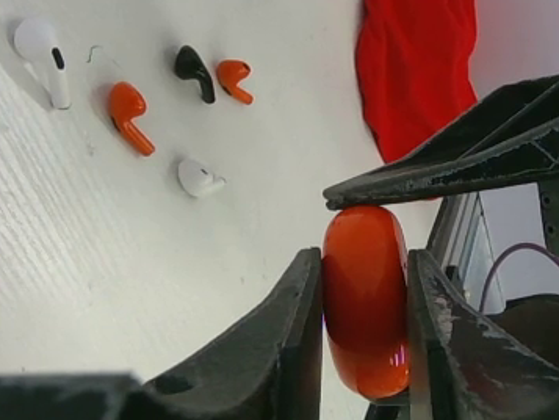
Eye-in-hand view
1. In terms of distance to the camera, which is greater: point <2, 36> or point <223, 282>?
point <223, 282>
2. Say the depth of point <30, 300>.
22.0 cm
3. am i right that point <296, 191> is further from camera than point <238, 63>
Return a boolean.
true
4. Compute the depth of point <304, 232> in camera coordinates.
39.4 cm
